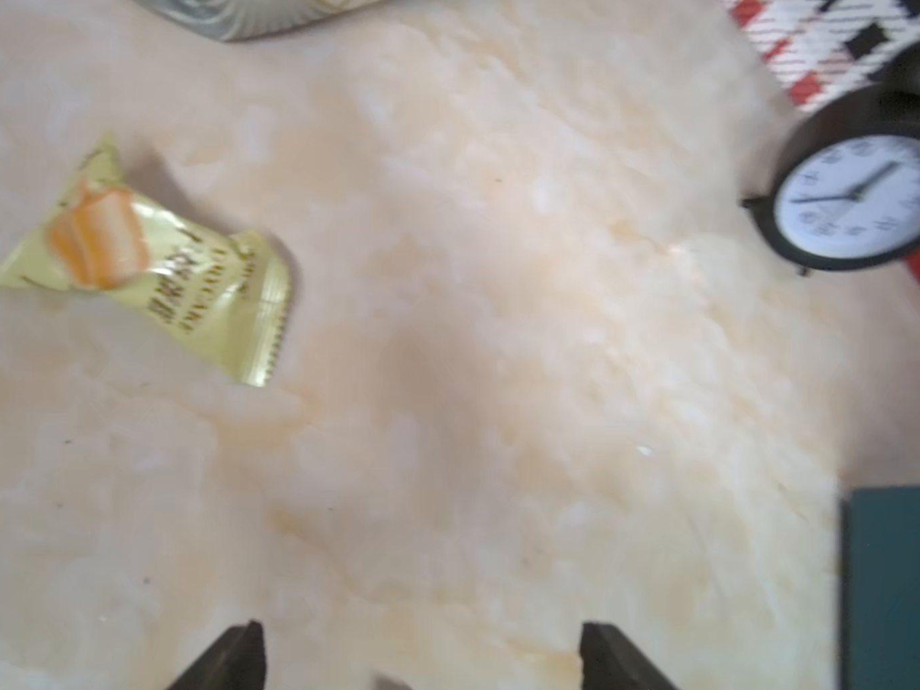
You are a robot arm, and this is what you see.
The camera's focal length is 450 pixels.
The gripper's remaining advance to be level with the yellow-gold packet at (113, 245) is 6.8 centimetres.
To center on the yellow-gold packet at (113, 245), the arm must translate left.
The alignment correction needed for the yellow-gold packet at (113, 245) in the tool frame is 8.5 centimetres to the left and 6.6 centimetres up.
